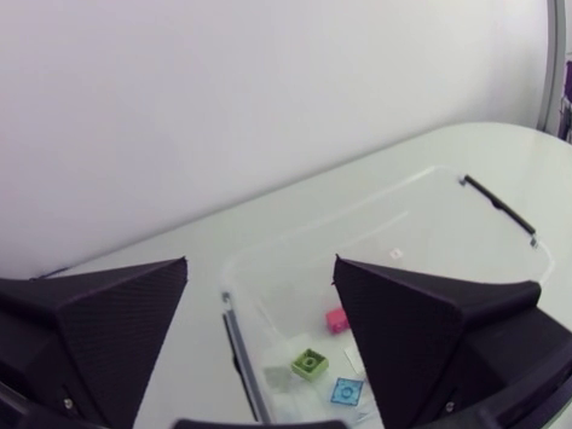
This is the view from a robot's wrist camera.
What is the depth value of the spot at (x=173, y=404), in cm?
Approx. 28.7cm
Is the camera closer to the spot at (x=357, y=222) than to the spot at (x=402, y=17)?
Yes
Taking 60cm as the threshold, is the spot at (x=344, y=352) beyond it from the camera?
No
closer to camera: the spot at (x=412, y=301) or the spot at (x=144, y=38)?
The spot at (x=412, y=301)
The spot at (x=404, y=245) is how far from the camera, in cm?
Approx. 28.9cm
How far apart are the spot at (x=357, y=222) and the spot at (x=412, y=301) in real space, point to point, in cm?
Approx. 20.7cm
